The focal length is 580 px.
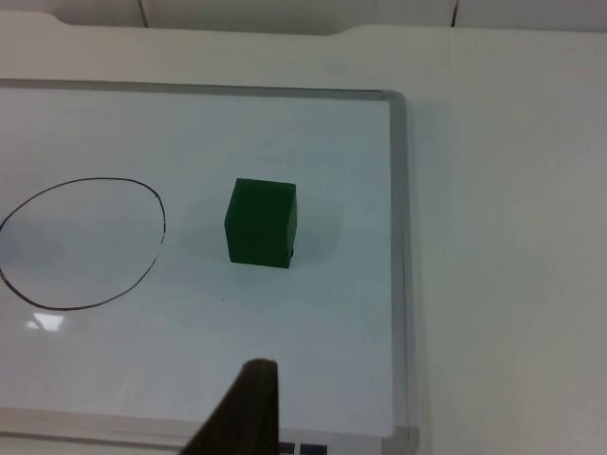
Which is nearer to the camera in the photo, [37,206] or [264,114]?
[37,206]

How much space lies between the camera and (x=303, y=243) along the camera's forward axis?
0.488 metres

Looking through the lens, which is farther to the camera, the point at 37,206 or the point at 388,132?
the point at 388,132

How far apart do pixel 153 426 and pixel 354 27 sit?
0.554 m

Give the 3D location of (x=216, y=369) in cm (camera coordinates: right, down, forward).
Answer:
(-6.2, 9.0, 41.5)

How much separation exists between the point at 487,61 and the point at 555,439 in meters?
0.432

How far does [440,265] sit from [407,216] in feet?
0.187

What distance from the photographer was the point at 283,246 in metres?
0.448

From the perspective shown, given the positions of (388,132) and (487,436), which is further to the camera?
(388,132)

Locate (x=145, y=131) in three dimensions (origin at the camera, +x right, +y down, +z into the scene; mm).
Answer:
(-160, -115, 591)

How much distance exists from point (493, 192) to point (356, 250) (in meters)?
0.143

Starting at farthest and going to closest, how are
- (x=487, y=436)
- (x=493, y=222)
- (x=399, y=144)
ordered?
(x=399, y=144) → (x=493, y=222) → (x=487, y=436)

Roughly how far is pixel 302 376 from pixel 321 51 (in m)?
0.419

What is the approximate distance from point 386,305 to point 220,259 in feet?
0.465

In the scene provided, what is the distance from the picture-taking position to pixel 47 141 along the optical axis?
587mm

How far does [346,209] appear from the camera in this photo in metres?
0.511

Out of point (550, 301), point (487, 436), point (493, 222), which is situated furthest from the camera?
point (493, 222)

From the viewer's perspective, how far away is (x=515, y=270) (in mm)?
467

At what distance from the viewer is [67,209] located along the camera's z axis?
0.524 m

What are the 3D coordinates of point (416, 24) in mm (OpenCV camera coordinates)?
(142, -273, 724)

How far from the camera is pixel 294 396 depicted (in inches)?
15.71

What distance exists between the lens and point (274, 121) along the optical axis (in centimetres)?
59.3

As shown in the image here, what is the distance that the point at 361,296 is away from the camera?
0.452 m
